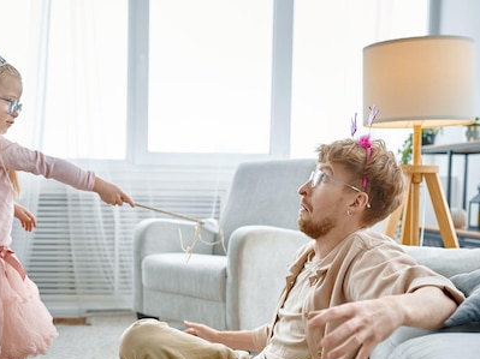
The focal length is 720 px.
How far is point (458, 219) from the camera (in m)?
3.64
